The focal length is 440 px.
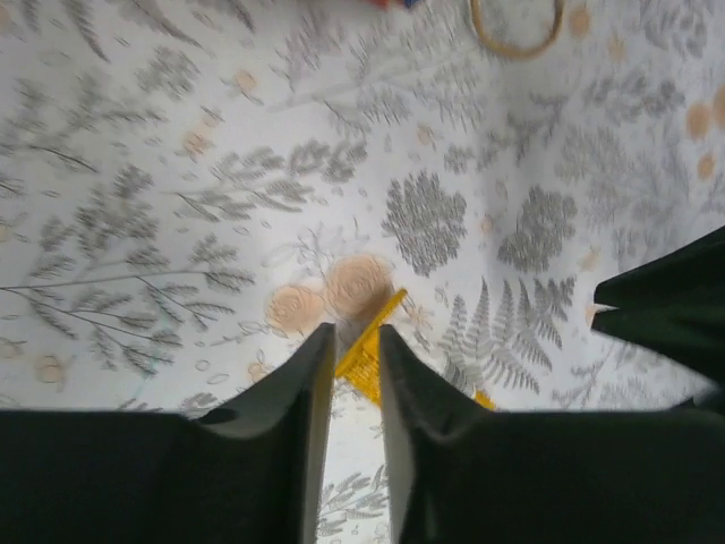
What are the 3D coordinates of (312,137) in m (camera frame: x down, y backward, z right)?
(-0.077, -0.241, -0.029)

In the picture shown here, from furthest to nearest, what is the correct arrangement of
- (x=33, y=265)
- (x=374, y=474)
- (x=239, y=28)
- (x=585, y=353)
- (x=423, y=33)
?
1. (x=585, y=353)
2. (x=374, y=474)
3. (x=423, y=33)
4. (x=239, y=28)
5. (x=33, y=265)

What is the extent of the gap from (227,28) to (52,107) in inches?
3.52

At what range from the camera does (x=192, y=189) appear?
222 millimetres

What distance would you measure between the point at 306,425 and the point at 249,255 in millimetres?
177

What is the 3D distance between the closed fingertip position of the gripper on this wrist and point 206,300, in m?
0.115

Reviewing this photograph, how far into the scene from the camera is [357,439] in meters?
0.274

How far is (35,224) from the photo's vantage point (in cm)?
20.0

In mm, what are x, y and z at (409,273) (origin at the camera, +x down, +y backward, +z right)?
(-3, -273, 27)

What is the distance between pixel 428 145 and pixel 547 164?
0.309ft

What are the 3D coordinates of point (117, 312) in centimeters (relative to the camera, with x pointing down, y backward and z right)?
(1.7, -21.6, -12.3)

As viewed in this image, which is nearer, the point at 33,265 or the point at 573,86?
the point at 33,265

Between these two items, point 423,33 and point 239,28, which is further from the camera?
point 423,33

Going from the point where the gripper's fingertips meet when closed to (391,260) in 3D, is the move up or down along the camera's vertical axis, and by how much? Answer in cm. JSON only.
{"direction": "up", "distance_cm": 3.0}

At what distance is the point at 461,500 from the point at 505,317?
28.2 centimetres

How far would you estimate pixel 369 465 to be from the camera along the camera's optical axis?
279 millimetres

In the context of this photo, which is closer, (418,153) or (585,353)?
(418,153)

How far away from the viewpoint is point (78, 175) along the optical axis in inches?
8.03

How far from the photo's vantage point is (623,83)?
1.050 ft

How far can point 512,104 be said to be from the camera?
0.941 ft

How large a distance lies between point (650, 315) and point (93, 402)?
279 mm

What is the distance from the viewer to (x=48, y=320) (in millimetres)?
206

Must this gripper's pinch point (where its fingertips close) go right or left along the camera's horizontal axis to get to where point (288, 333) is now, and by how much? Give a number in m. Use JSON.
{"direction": "left", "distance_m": 0.040}

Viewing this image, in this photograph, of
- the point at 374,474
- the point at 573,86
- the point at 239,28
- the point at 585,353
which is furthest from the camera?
the point at 585,353

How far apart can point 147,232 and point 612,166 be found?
1.042 ft

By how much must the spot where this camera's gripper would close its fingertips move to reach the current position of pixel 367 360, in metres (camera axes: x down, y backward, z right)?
(0.031, -0.116, 0.005)

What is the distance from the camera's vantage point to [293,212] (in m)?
0.243
